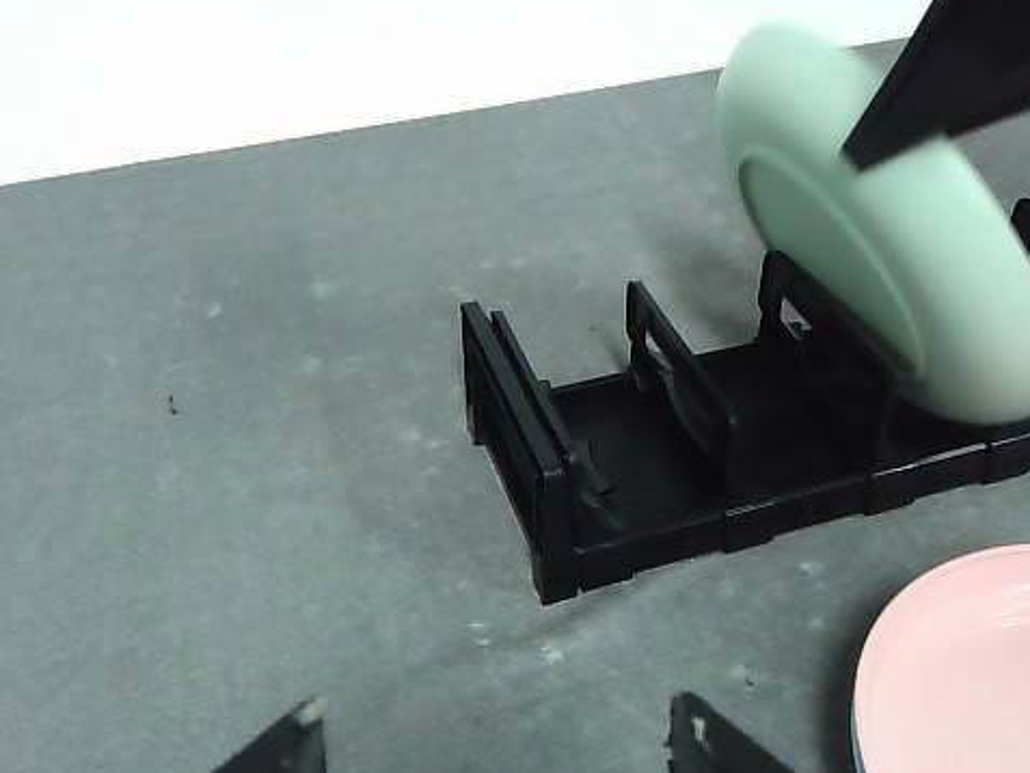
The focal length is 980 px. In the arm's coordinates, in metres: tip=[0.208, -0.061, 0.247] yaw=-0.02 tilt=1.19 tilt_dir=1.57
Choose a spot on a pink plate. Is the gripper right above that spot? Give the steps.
Pink plate: pixel (1013, 696)
Spot straight below the gripper: below the picture
Gap right in the picture: about 0.181 m
Gap up in the picture: about 0.154 m
Picture right, in the arm's axes = (cos(yaw), sin(yaw)) = (cos(-0.02), sin(-0.02)) = (1.000, -0.020)
Picture up, in the arm's axes = (-sin(yaw), cos(yaw)) = (0.020, 1.000)
Move = gap right * picture right + gap up * picture up = 0.181 * (1.000, -0.020) + 0.154 * (0.020, 1.000) = (0.184, 0.150) m
Goal = tip + move = (0.208, -0.061) + (0.184, 0.150) = (0.392, 0.089) m
Length of the move = sqrt(0.184^2 + 0.150^2) = 0.237 m
Lined up (within 0.02 m)? 0.237 >= 0.02, so no
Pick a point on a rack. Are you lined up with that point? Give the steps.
Rack: pixel (687, 454)
Spot straight below the gripper: below the picture
Gap right in the picture: about 0.077 m
Gap up in the picture: about 0.289 m
Picture right, in the arm's axes = (cos(yaw), sin(yaw)) = (cos(-0.02), sin(-0.02)) = (1.000, -0.020)
Picture up, in the arm's axes = (-sin(yaw), cos(yaw)) = (0.020, 1.000)
Move = gap right * picture right + gap up * picture up = 0.077 * (1.000, -0.020) + 0.289 * (0.020, 1.000) = (0.083, 0.287) m
Goal = tip + move = (0.208, -0.061) + (0.083, 0.287) = (0.291, 0.226) m
Length of the move = sqrt(0.083^2 + 0.287^2) = 0.299 m
Lined up (within 0.02 m)? 0.299 >= 0.02, so no
